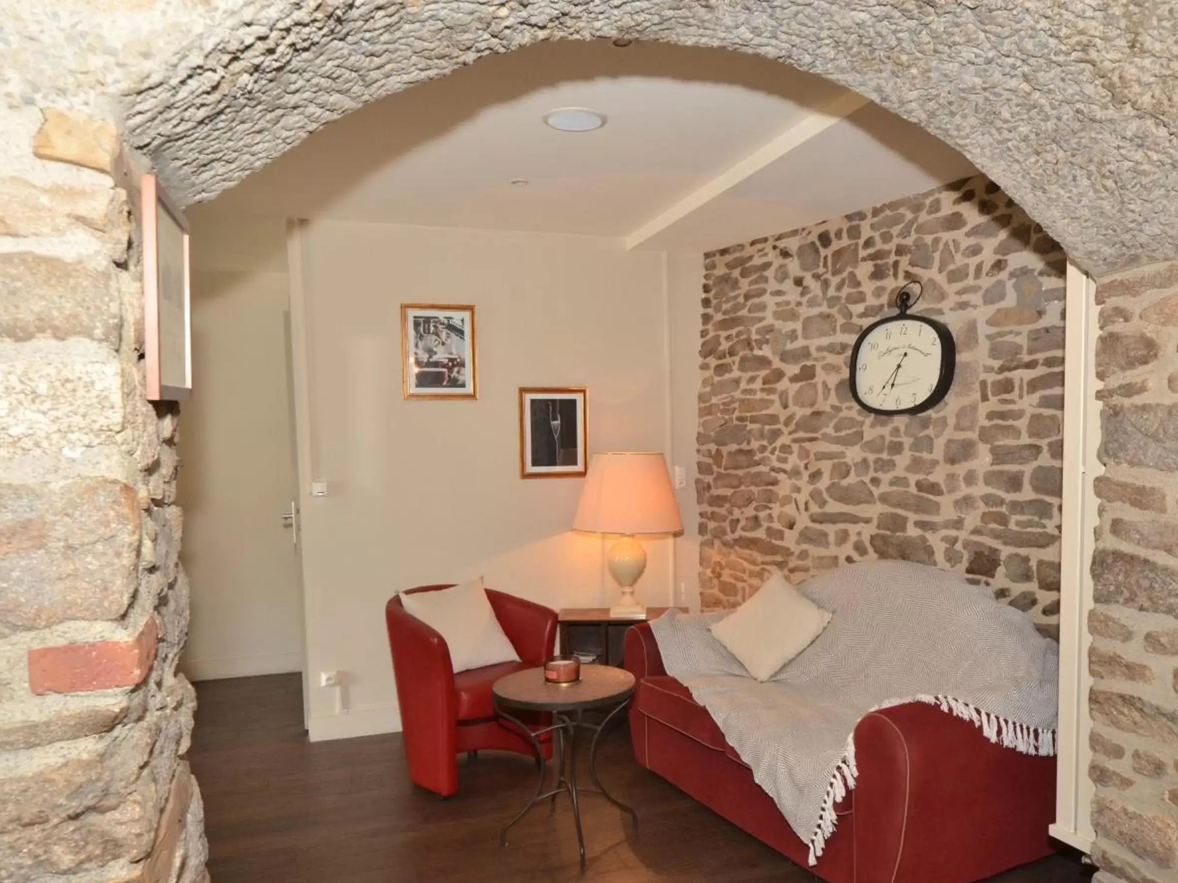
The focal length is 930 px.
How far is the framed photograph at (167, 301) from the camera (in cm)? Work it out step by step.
Edge pixels: (154, 175), (160, 401)
Real size ~ 34.5 cm
Size in pixels = sqrt((160 - 154)**2 + (401 - 175)**2) = 226 px
Depth = focal length * real size / size in pixels = 930 * 34.5 / 226 = 142.0 cm
